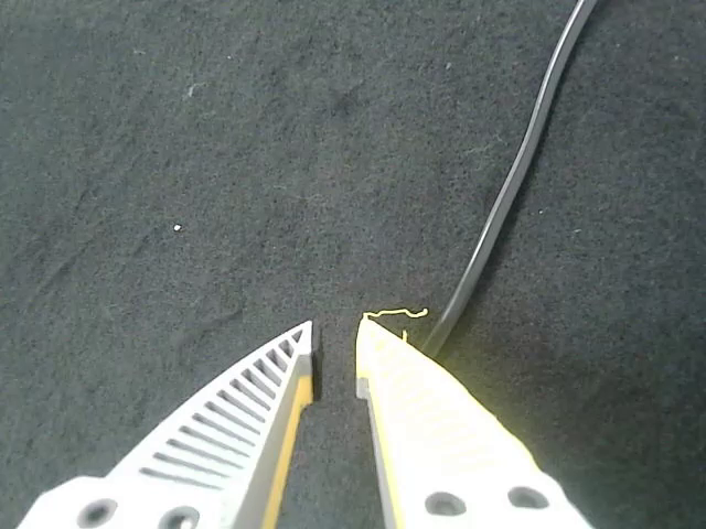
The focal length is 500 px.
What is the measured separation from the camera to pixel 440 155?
15.3 cm

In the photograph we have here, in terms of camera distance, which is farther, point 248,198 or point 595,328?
point 248,198

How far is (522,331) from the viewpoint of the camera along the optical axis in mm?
137

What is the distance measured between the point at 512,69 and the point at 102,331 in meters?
0.157

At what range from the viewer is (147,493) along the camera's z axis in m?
0.072

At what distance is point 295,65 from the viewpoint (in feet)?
0.565

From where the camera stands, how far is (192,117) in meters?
0.179

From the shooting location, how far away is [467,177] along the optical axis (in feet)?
0.490

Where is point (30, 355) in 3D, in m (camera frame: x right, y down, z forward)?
(-0.108, 0.034, 0.175)

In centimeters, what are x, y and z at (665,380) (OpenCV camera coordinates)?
(8.2, 3.1, 12.7)

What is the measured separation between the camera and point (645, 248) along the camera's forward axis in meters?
0.134

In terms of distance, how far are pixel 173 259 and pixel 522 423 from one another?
0.118 metres

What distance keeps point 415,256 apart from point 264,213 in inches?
2.03

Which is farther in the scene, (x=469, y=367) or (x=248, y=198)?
(x=248, y=198)

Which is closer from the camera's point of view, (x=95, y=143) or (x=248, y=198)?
(x=248, y=198)

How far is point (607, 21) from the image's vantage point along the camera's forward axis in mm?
148

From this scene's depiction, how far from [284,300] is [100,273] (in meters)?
0.069

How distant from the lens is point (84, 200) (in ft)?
0.601

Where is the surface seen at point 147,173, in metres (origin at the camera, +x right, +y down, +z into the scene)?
(-0.069, -0.030, 0.179)

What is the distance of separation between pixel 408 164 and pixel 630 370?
0.083 metres

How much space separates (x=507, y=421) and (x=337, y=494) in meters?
0.051

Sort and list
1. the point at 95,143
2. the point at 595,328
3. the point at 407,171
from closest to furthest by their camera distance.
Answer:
1. the point at 595,328
2. the point at 407,171
3. the point at 95,143

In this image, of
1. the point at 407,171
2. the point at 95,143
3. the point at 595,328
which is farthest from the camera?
the point at 95,143
